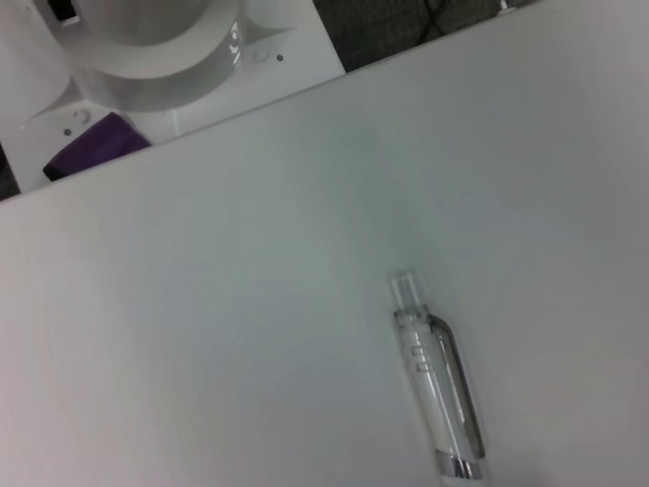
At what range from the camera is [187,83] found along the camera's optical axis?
687 mm

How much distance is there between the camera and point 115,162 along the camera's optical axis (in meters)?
0.190

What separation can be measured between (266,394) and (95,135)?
0.562m

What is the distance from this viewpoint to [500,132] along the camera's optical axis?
0.211 m

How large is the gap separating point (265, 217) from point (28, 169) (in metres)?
0.569

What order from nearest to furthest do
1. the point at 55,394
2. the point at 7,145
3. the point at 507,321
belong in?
the point at 55,394 → the point at 507,321 → the point at 7,145

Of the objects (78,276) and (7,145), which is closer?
(78,276)

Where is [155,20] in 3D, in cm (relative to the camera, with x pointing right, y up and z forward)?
(-17.2, 22.0, 60.8)

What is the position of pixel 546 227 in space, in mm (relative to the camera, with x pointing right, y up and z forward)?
(72, 6, 208)

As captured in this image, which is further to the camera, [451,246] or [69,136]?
[69,136]

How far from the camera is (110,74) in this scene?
637 mm

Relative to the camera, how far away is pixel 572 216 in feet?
0.689

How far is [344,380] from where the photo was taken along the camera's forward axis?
188 millimetres

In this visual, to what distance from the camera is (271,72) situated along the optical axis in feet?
2.455

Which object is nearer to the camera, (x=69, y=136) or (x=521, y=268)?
(x=521, y=268)

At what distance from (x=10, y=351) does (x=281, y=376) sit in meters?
0.077

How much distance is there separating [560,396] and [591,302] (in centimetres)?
3.3

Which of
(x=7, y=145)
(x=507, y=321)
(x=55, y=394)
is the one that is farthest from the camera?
(x=7, y=145)

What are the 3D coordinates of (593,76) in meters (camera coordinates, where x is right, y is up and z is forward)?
(0.093, 0.060, 0.221)

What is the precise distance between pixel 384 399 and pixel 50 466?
97mm

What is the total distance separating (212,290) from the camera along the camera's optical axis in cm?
18.7

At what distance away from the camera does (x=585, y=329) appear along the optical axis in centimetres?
20.4

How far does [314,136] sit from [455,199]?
0.051m
